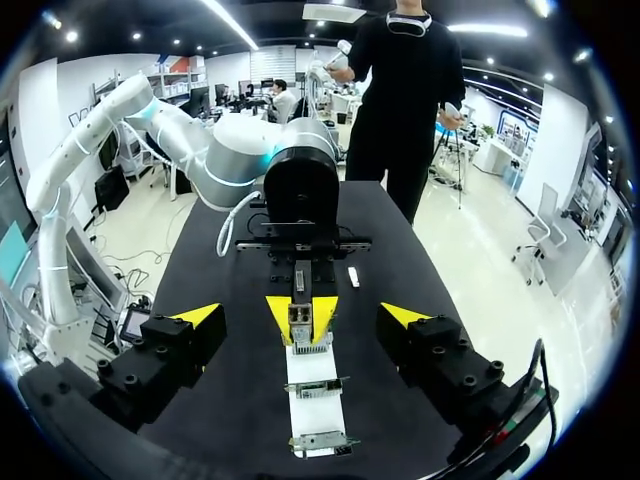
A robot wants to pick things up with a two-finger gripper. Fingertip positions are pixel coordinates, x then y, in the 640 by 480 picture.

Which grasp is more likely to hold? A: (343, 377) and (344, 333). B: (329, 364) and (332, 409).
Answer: B

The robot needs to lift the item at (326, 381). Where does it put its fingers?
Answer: [[322, 410], [323, 364]]

